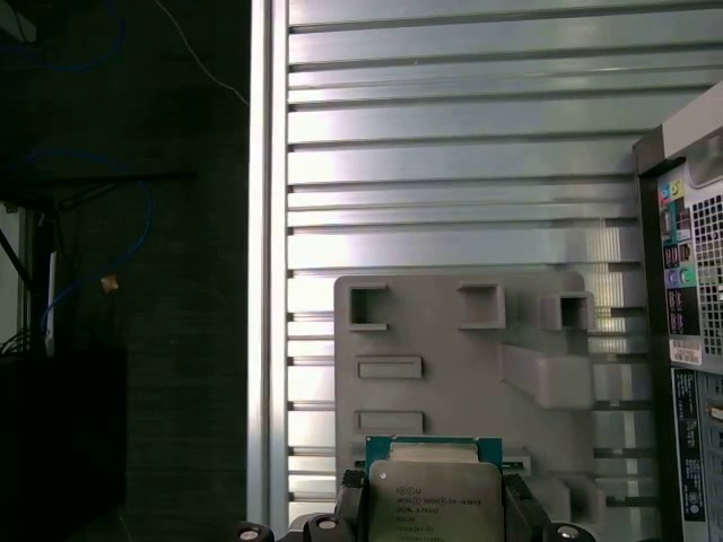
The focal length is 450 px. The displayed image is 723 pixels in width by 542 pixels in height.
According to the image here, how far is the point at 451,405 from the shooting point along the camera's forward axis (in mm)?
392

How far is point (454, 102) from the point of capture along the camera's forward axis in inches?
16.33

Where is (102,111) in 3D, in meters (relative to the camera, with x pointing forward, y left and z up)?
(1.441, 0.847, 0.542)

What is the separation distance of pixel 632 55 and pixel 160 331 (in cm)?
136.0

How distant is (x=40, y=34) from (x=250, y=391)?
1.709 metres

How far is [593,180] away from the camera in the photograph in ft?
1.313

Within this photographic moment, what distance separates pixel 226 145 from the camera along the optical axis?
140.7cm

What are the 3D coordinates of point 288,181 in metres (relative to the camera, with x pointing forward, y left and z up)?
(0.426, 0.070, 0.092)

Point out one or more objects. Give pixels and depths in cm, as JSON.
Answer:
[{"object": "cpu", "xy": [435, 499], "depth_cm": 15.3}]

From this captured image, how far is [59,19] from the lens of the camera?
1.474 meters

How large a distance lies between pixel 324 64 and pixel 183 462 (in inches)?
51.60

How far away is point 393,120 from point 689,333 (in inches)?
11.81

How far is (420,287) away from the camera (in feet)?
1.295

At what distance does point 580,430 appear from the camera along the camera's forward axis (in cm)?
38.3

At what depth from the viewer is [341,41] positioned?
42.8 cm

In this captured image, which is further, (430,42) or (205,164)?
(205,164)

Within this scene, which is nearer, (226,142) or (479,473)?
(479,473)

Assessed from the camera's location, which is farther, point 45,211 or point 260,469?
point 45,211
